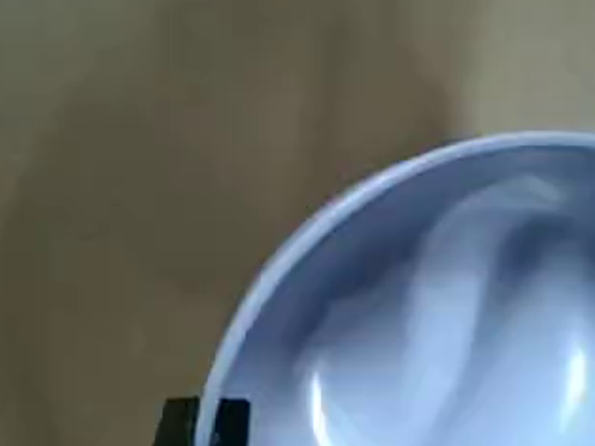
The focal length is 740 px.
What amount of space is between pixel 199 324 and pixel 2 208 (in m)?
0.06

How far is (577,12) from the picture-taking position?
212mm

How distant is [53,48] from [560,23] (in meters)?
0.14

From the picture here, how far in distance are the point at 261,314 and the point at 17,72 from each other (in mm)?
83

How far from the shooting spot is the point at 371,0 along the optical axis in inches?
7.62

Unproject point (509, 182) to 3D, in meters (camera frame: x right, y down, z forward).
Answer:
(0.044, -0.009, 0.157)

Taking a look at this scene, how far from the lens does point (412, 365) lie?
18.2cm

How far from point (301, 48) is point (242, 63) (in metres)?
0.02

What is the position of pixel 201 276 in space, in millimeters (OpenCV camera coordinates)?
(-26, 14, 193)

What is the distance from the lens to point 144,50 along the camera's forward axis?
17.9 cm

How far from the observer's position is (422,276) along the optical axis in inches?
6.85

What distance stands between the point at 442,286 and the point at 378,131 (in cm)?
4.8

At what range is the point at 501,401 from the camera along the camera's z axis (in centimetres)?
18.8

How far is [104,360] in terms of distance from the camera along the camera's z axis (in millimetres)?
190

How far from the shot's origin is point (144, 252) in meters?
0.19

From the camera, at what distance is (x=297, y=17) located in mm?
189

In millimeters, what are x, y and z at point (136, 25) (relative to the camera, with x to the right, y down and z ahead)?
(-40, -49, 177)

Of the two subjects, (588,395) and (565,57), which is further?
(565,57)

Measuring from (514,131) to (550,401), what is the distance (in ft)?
0.24

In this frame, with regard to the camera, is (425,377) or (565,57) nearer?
(425,377)
